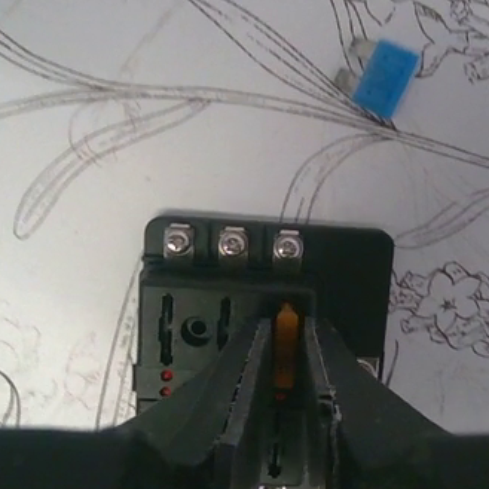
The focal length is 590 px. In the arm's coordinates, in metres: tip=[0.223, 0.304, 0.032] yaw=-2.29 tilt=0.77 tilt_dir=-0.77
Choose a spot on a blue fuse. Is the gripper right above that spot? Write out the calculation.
Blue fuse: at (390, 64)
Going straight down, the gripper lands at: (272, 332)
Gap right in the image ≈ 0.032 m
Gap up in the image ≈ 0.071 m
Image right, in the arm's axes = (cos(yaw), sin(yaw)) = (cos(-2.29), sin(-2.29)) = (-0.659, -0.752)
Image up, in the arm's axes = (-sin(yaw), cos(yaw)) = (0.752, -0.659)
Move = gap right * image right + gap up * image up = 0.032 * (-0.659, -0.752) + 0.071 * (0.752, -0.659) = (0.032, -0.071) m
Goal = tip + move = (0.223, 0.304) + (0.032, -0.071) = (0.255, 0.233) m
Distance to move = sqrt(0.032^2 + (-0.071)^2) = 0.078 m
Lined up (within 0.02 m)? 0.078 >= 0.02, so no
